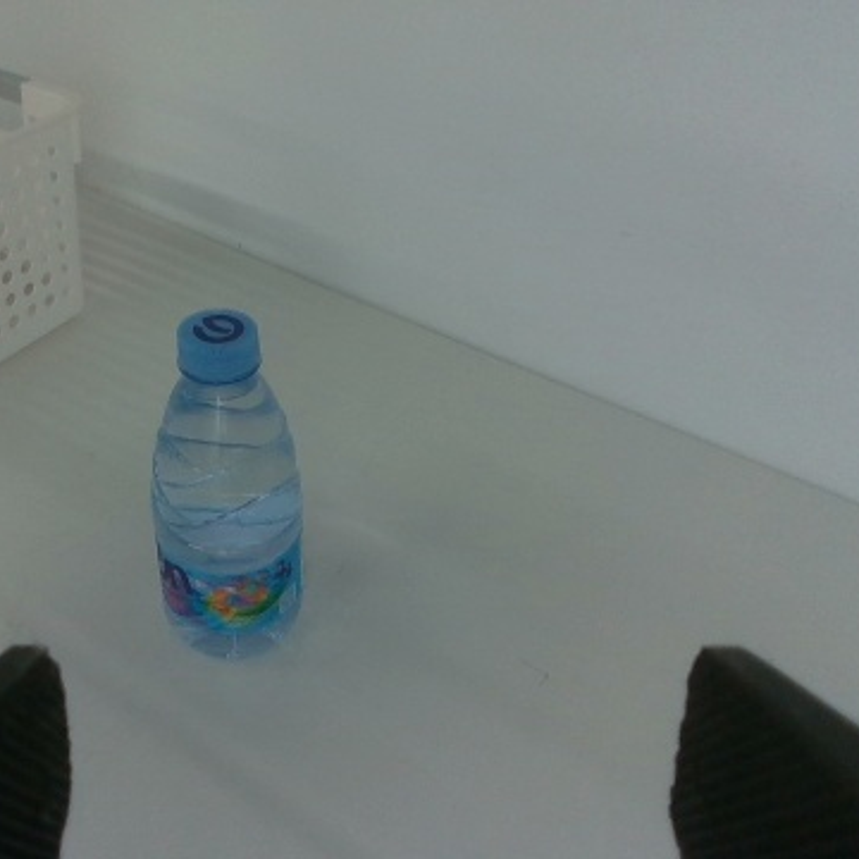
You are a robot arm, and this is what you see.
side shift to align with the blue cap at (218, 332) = Left 1.9 inches.
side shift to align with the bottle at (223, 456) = Left 1.8 inches.
